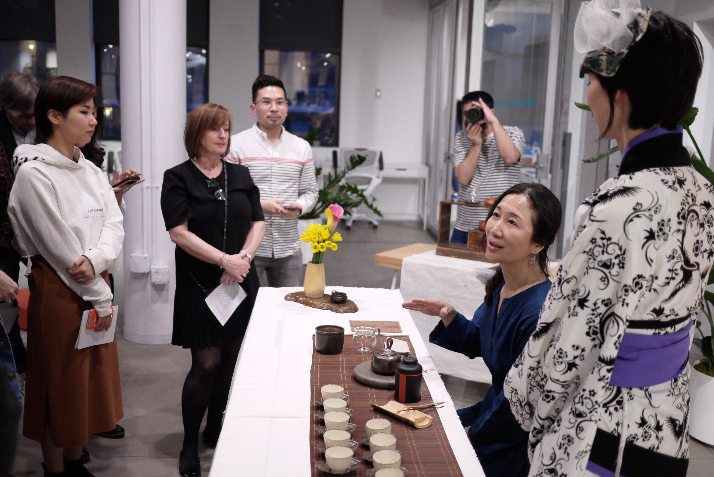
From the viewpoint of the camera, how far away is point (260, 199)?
251 centimetres

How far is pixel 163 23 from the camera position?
10.6 ft

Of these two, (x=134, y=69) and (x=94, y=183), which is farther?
(x=134, y=69)

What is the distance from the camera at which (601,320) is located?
938mm

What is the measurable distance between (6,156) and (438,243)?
2053mm

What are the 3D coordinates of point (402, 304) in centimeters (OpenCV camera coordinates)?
(16, 23, 202)

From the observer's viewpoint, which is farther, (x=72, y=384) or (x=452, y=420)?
(x=72, y=384)

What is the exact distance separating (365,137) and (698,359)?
641 centimetres

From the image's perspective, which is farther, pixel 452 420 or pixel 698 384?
pixel 698 384

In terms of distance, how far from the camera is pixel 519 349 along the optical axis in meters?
1.48

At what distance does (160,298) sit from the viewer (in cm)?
349

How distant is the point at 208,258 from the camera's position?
87.4 inches

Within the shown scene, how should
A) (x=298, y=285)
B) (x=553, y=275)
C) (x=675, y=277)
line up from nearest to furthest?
(x=675, y=277)
(x=553, y=275)
(x=298, y=285)

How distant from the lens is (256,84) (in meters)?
2.85

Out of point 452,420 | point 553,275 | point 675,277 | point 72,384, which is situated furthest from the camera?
point 553,275

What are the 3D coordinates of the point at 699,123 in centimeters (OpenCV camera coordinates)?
(215, -72, 368)

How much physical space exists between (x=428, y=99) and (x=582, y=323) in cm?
781

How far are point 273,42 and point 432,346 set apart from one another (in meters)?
6.72

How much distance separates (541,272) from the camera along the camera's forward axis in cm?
156

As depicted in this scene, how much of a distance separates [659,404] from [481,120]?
2265 millimetres

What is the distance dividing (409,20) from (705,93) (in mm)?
5586

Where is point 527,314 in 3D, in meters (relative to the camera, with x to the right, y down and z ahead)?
(0.42, 0.19, 1.46)

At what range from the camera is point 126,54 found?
10.6 ft
